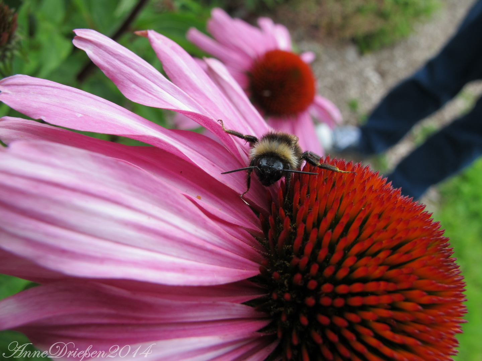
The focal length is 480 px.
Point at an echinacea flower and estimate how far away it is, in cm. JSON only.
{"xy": [270, 73], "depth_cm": 19.2}
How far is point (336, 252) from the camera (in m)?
0.094
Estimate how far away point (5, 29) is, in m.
0.114
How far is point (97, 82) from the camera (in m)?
0.177
